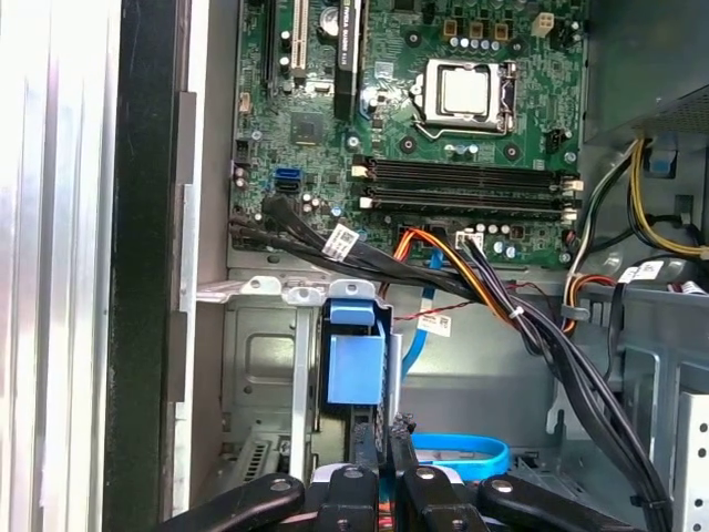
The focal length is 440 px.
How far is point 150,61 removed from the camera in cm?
14.3

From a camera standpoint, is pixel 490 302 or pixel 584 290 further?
pixel 584 290

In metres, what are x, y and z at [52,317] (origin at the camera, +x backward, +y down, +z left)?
(-0.311, 0.033, 0.215)

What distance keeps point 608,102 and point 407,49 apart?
0.143 meters

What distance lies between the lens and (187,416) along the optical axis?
0.505ft

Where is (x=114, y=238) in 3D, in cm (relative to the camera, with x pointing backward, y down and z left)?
(-14.4, -1.1, 7.9)

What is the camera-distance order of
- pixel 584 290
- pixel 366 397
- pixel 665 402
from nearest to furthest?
pixel 366 397 < pixel 665 402 < pixel 584 290

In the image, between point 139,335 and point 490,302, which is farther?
point 490,302

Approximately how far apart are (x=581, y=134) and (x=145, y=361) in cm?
32.5

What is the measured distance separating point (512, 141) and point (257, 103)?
0.590 feet

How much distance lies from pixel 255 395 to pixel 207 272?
10.8 centimetres

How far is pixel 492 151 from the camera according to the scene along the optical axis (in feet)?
1.015

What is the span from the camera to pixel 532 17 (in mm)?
309

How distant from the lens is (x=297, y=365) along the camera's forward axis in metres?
0.168

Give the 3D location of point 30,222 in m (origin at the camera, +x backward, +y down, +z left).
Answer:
(-0.309, -0.036, 0.229)

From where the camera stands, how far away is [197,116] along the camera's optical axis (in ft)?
0.496

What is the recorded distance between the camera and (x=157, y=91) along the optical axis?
0.471 feet

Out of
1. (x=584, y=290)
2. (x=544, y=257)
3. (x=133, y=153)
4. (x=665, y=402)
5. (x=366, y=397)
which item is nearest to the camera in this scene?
(x=133, y=153)

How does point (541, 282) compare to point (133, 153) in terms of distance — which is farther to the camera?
point (541, 282)

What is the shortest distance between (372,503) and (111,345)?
3.94 inches

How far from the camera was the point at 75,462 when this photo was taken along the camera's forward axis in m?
0.315

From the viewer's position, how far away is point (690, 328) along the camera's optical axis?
0.212 meters

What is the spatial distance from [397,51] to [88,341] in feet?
0.987
